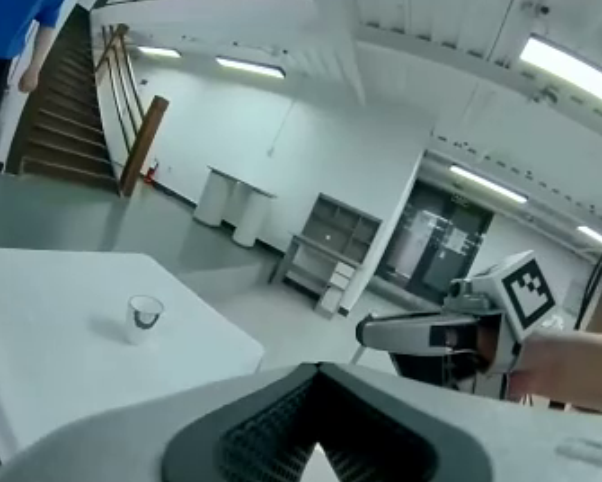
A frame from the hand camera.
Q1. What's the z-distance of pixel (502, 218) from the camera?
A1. 4.23 metres.

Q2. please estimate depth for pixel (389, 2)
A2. 1.69 metres.

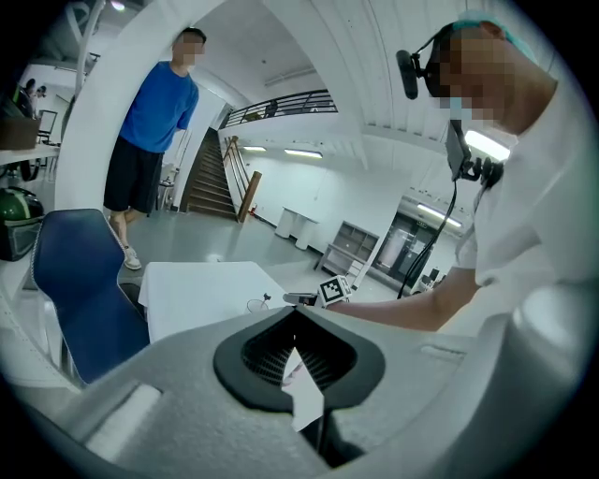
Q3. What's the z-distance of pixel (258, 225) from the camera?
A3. 3.69 metres.

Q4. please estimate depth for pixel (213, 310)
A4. 0.46 metres.

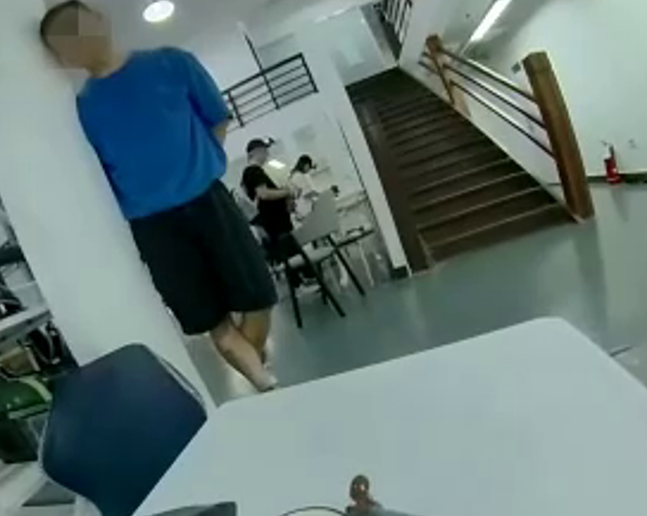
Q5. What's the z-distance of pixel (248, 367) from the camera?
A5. 1.24 metres.

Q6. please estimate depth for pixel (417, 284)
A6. 2.43 metres.

